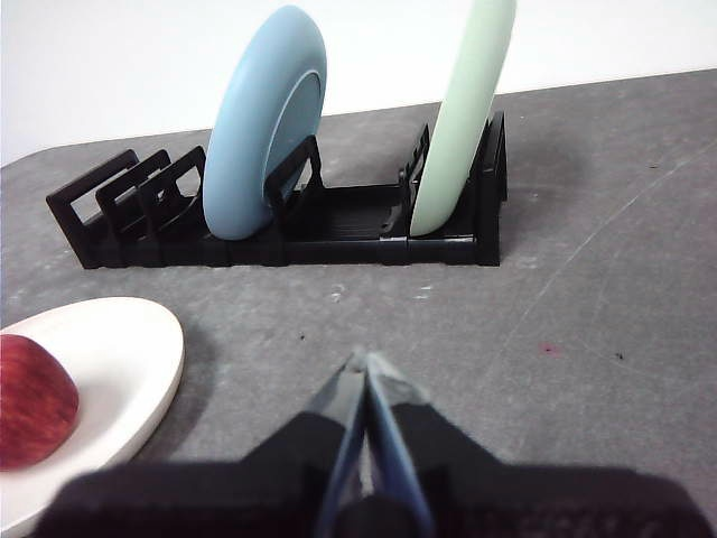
At which pixel can you see a plate, and how far away, in meters? (x=123, y=359), 0.356 m
Give me the range from the camera to point (x=160, y=183). Tell me briefly. Point (x=160, y=183) sits about 0.460 m away.
Distance from camera: which is greater, the apple or point (x=388, y=142)? Tell me briefly. Point (x=388, y=142), I'd say.
Could you figure out which of point (x=624, y=124) and point (x=542, y=290) is farther away? Tell me briefly. It's point (x=624, y=124).
